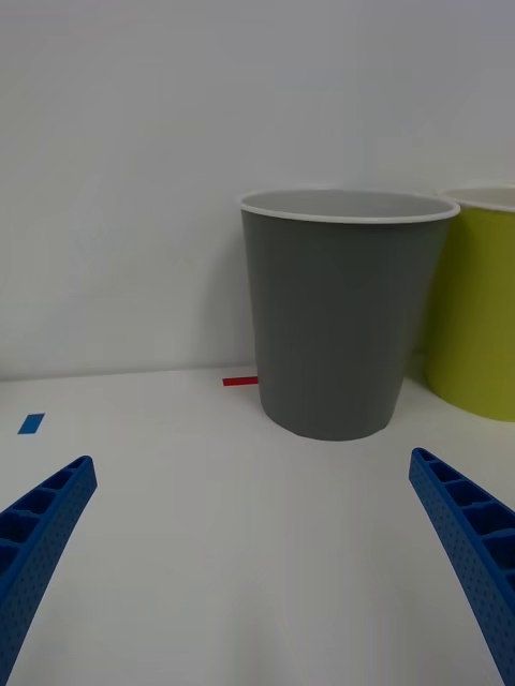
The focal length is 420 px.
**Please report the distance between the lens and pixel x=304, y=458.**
~413 mm.

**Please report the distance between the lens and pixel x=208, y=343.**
~562 mm.

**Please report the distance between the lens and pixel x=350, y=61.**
~441 mm.

